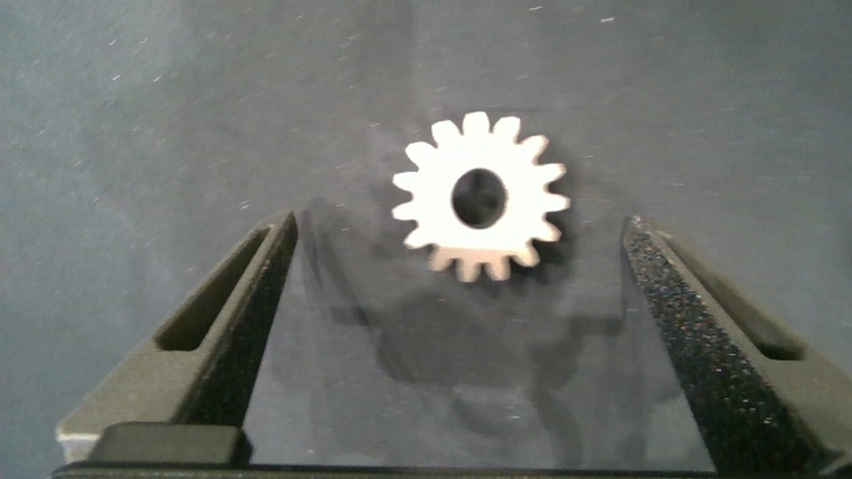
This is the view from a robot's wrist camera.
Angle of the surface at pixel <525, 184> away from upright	88°
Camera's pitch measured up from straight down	7°
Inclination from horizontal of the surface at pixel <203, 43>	0°
